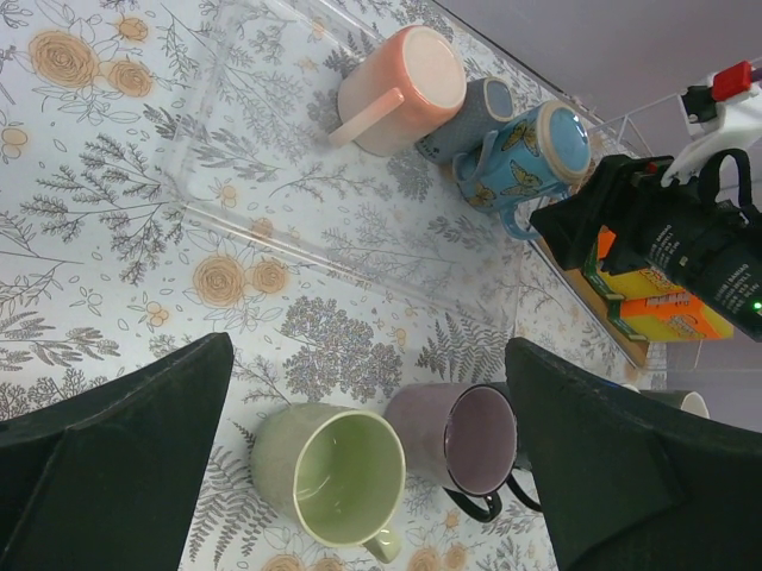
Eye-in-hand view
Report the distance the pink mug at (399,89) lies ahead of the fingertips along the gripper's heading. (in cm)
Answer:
28.0 cm ahead.
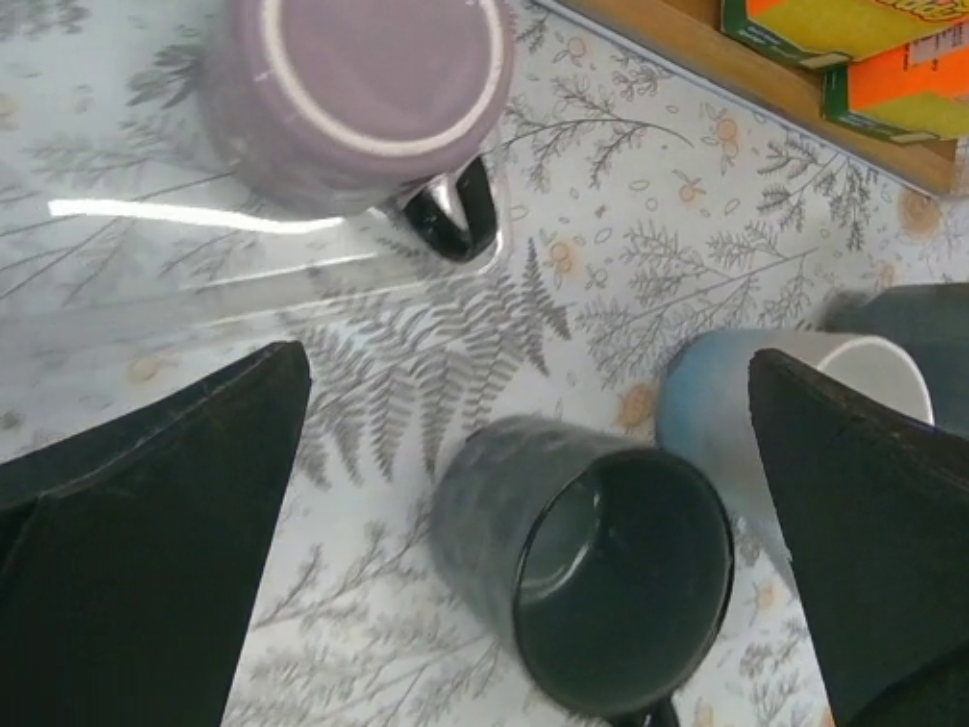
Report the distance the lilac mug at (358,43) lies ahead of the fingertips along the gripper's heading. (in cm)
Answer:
10.1 cm ahead.
